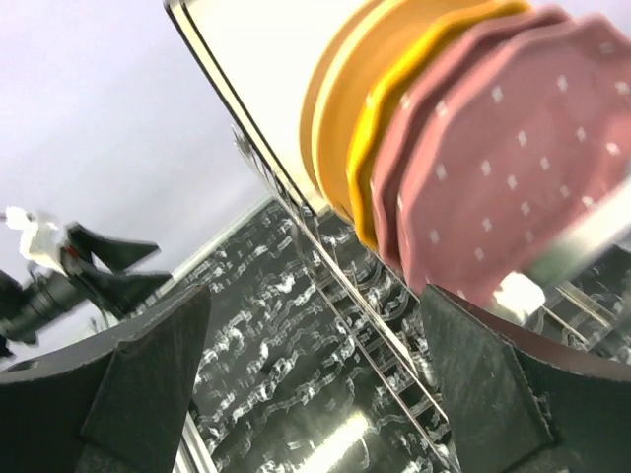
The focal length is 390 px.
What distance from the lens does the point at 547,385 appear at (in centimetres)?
6.5

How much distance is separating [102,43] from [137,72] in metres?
0.07

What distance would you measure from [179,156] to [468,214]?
760 mm

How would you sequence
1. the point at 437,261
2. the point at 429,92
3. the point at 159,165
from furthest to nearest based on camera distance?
the point at 159,165
the point at 437,261
the point at 429,92

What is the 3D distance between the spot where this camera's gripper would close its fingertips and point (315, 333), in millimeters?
574

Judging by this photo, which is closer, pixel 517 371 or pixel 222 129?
pixel 517 371

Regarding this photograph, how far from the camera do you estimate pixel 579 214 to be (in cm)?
29.1

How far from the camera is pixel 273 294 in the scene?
2.591ft

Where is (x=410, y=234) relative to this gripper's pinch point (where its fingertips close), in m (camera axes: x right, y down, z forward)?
(0.053, -0.023, 0.067)

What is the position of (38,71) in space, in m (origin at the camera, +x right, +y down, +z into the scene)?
(-0.477, -0.288, 0.649)

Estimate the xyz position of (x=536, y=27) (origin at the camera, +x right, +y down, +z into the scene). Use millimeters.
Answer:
(119, -118, 210)

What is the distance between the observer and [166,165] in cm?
85.6

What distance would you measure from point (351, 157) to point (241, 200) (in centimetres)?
81.1

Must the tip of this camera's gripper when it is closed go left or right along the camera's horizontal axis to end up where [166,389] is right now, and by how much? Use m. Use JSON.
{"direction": "left", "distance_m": 0.039}

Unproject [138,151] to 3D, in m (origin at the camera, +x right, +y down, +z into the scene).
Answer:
(-0.381, -0.188, 0.807)

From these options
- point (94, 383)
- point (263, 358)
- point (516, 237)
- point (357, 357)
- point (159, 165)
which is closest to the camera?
point (94, 383)

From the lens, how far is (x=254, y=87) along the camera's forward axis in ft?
1.04

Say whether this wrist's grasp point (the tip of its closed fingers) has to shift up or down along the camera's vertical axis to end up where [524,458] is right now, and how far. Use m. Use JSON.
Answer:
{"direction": "down", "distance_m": 0.023}

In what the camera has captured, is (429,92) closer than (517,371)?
No

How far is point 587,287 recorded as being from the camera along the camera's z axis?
582mm

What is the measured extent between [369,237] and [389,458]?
1.397 ft

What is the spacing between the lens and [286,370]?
682 millimetres

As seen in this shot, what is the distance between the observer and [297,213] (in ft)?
1.21

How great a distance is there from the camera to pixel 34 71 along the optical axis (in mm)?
646

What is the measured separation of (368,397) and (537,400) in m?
0.58

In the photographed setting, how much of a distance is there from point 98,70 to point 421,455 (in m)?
0.83
